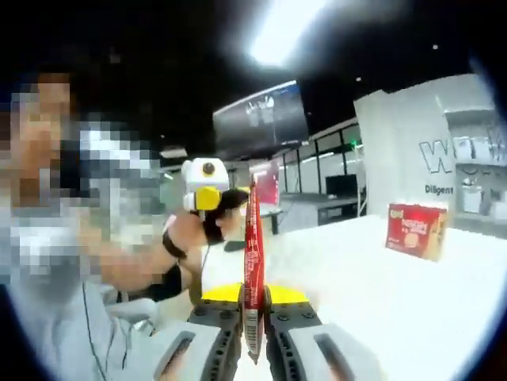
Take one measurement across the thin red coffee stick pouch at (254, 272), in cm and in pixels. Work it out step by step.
True size ≈ 1.3 cm
Edge pixels: (244, 272), (264, 272)
Size in pixels = 264 − 244 = 20 px
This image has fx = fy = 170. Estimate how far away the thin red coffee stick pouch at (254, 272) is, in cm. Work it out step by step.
Depth = focal length × true size ÷ size in pixels = 170 × 1.3 ÷ 20 = 11.1 cm
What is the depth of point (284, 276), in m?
0.418
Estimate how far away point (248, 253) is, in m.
0.107
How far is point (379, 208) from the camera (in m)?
2.136
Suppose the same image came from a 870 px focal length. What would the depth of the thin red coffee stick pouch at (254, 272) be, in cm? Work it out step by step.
Depth = focal length × true size ÷ size in pixels = 870 × 1.3 ÷ 20 = 56.5 cm
